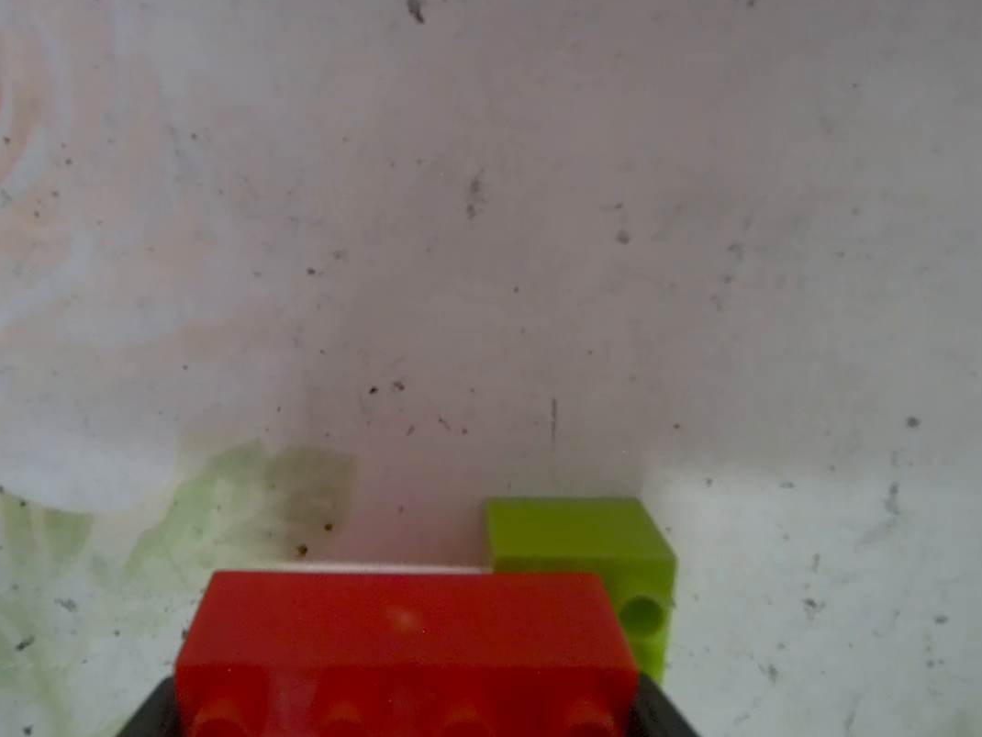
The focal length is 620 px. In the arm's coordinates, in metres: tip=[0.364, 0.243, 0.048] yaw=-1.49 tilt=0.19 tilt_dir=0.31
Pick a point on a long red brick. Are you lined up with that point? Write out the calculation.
Long red brick: pixel (399, 634)
Going straight down, the gripper lands at: (411, 702)
Error right in the image ≈ -0.001 m
Error up in the image ≈ 0.015 m
Image right, in the arm's axes = (cos(yaw), sin(yaw)) = (cos(-1.49), sin(-1.49)) = (0.081, -0.997)
Image up, in the arm's axes = (-sin(yaw), cos(yaw)) = (0.997, 0.081)
Move = error right × image right + error up × image up = -0.001 × (0.081, -0.997) + 0.015 × (0.997, 0.081) = (0.015, 0.002) m
New position = tip + move = (0.364, 0.243) + (0.015, 0.002) = (0.379, 0.245) m
Distance to move = √(0.015² + 0.002²) = 0.015 m
Lined up (within 0.02 m)? 0.015 < 0.02, so yes
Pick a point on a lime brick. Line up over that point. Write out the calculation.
Lime brick: pixel (583, 536)
Going straight down, the gripper lands at: (411, 702)
Error right in the image ≈ 0.030 m
Error up in the image ≈ 0.014 m
Image right, in the arm's axes = (cos(yaw), sin(yaw)) = (cos(-1.49), sin(-1.49)) = (0.081, -0.997)
Image up, in the arm's axes = (-sin(yaw), cos(yaw)) = (0.997, 0.081)
Move = error right × image right + error up × image up = 0.030 × (0.081, -0.997) + 0.014 × (0.997, 0.081) = (0.016, -0.029) m
New position = tip + move = (0.364, 0.243) + (0.016, -0.029) = (0.380, 0.214) m
Distance to move = √(0.016² + (-0.029)²) = 0.033 m
Lined up before moving (within 0.02 m)? 0.033 ≥ 0.02, so no
